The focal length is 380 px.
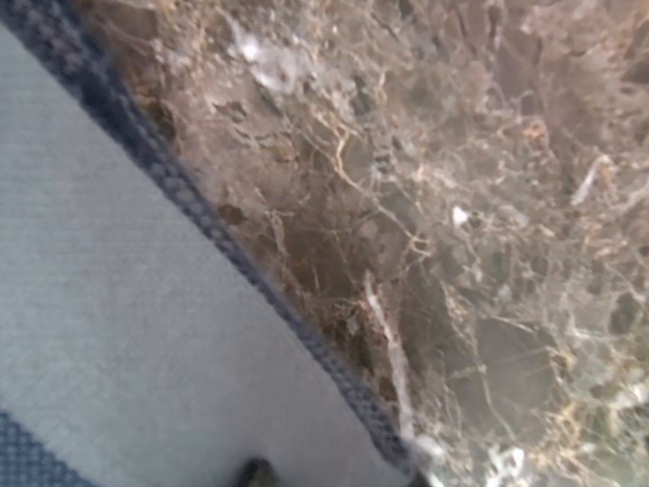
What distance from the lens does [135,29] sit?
0.08 metres

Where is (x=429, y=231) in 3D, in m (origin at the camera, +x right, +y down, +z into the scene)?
(0.025, -0.003, 0.091)

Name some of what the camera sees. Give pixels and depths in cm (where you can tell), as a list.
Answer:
- marble table [567, 219]: 9.1 cm
- blue-and-pale striped scarf [37, 219]

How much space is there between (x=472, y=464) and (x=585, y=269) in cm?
5.7

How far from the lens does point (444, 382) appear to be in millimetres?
97

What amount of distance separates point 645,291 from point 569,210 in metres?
0.03

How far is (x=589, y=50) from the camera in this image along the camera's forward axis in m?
0.09

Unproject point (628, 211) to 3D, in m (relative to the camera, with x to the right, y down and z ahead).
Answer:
(0.074, -0.007, 0.091)

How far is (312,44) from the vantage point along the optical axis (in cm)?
8.4

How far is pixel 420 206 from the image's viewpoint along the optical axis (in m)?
0.09

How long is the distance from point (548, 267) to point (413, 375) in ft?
0.14

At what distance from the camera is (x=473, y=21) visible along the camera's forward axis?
84 mm

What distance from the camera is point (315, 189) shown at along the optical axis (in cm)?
8.9

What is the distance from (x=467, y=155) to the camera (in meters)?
0.09

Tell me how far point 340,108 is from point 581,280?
0.07 meters
